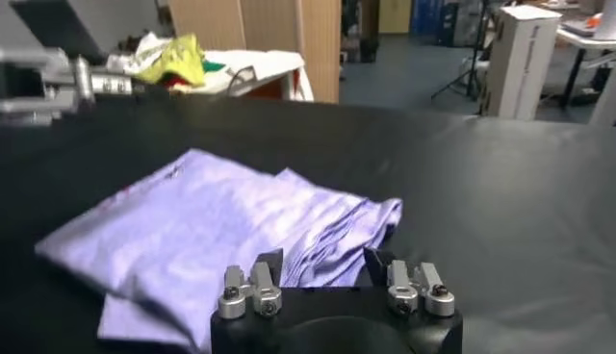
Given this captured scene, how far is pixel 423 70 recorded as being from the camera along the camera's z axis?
4279 millimetres

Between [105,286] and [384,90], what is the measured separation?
147.31 inches

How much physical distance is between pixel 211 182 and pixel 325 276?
173 millimetres

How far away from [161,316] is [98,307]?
0.088 metres

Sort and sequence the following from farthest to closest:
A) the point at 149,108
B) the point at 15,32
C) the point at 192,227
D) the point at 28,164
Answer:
the point at 15,32 → the point at 149,108 → the point at 28,164 → the point at 192,227

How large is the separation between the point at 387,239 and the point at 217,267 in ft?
0.519

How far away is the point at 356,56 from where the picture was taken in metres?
5.202

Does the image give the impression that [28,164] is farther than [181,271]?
Yes

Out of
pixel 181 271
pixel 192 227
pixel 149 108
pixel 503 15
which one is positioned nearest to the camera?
pixel 181 271

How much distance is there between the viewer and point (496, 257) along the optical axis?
275 mm

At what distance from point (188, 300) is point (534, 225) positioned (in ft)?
1.043

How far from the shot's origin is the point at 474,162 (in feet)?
1.372

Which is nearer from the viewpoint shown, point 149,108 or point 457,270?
point 457,270

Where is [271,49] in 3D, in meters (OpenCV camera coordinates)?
(-0.288, -1.000, 2.373)

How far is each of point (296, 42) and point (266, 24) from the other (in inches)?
11.17

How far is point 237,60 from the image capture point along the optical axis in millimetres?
1201

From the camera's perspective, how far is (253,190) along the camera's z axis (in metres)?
0.322

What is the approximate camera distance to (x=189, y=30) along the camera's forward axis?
2.357 meters

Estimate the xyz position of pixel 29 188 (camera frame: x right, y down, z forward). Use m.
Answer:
(-0.402, 0.007, 0.449)

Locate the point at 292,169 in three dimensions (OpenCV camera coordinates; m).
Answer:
(-0.025, -0.018, 0.435)

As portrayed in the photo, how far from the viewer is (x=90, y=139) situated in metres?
0.598

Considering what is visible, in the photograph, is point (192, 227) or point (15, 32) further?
point (15, 32)

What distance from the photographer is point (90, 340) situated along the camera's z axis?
0.234 m
